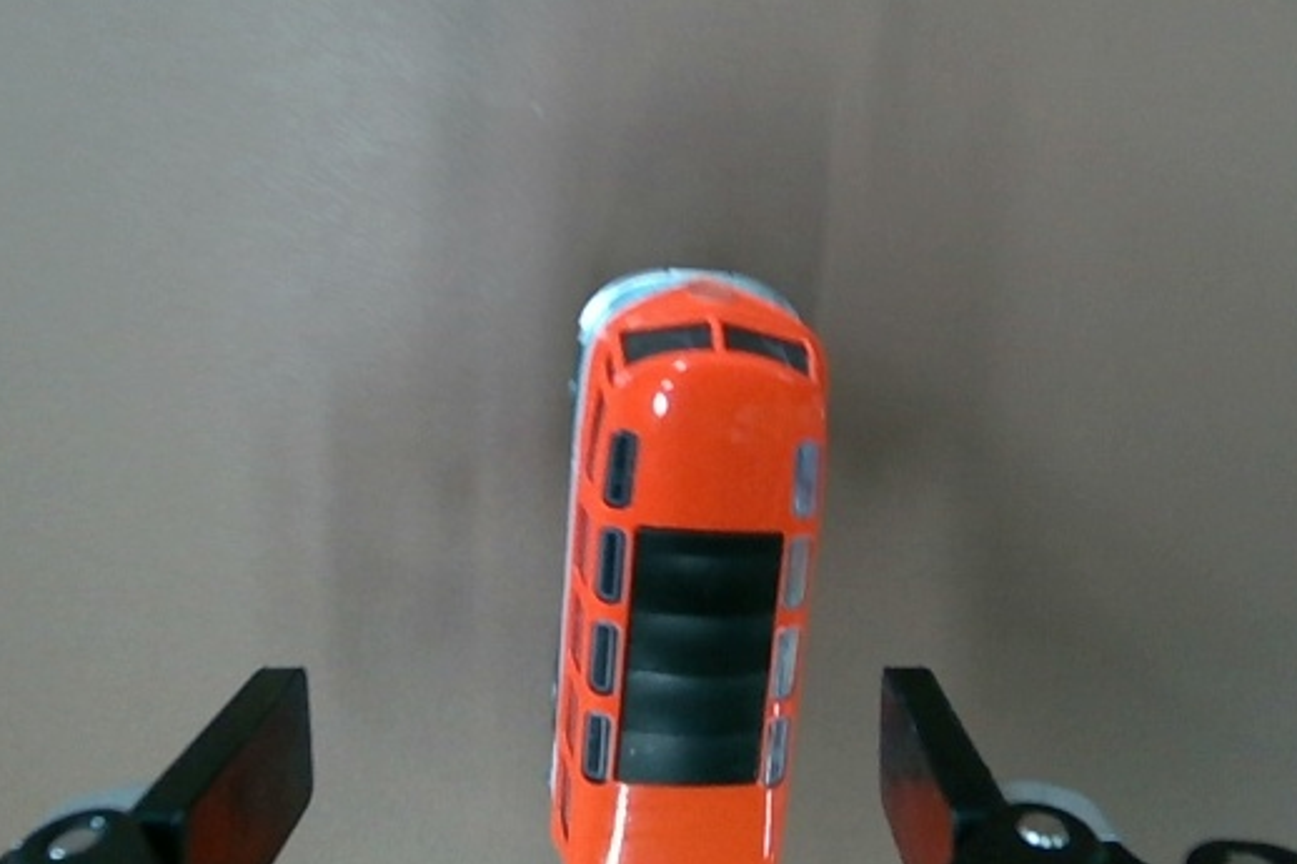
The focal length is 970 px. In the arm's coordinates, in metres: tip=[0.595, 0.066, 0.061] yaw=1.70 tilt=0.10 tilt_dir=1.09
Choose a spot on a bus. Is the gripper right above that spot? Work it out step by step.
Bus: pixel (694, 599)
Where the gripper would land: (597, 685)
Offset right in the picture ≈ 0.016 m
Offset up in the picture ≈ 0.015 m
Picture right, in the arm's axes = (cos(yaw), sin(yaw)) = (cos(1.70), sin(1.70)) = (-0.129, 0.992)
Picture up, in the arm's axes = (-sin(yaw), cos(yaw)) = (-0.992, -0.129)
Move = offset right · picture right + offset up · picture up = 0.016 · (-0.129, 0.992) + 0.015 · (-0.992, -0.129) = (-0.017, 0.014) m
New position = tip + move = (0.595, 0.066) + (-0.017, 0.014) = (0.578, 0.080) m
Distance to move = √((-0.017)² + 0.014²) = 0.022 m
Lined up (within 0.02 m)? 0.022 ≥ 0.02, so no
